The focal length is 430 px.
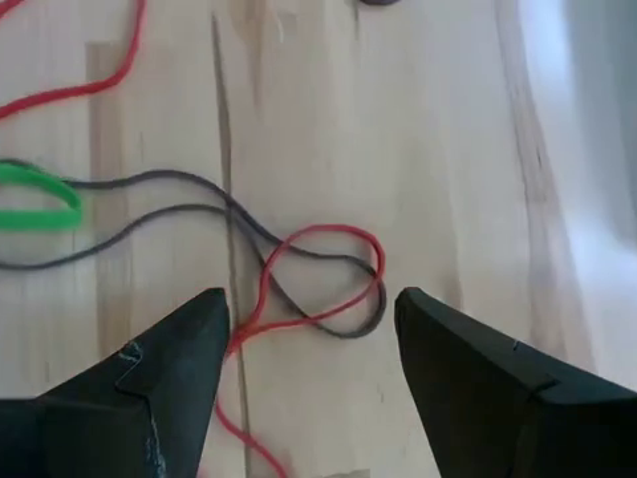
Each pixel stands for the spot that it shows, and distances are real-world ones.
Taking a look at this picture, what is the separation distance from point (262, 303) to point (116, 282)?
0.05 metres

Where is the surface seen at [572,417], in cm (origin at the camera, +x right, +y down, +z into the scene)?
(3.1, 2.2, 5.7)

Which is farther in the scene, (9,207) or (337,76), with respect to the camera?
(337,76)

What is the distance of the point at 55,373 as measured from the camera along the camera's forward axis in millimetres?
126

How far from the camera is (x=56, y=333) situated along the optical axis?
0.13 metres

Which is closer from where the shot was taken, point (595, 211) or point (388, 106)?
point (388, 106)

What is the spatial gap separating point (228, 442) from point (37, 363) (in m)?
0.07

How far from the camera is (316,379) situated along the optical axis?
151 millimetres

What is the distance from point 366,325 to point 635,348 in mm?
120

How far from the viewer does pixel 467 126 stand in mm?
178

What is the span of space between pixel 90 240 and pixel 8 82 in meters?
0.06

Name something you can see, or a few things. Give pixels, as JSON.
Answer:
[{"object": "red band", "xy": [313, 272]}]

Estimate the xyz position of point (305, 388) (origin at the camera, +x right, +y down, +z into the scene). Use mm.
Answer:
(-5, 51, 149)

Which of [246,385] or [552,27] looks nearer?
[246,385]

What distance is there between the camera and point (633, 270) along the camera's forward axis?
0.20 meters

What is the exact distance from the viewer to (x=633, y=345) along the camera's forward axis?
0.19 meters

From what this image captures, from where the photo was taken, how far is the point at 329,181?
0.520 feet

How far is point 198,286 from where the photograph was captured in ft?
0.46
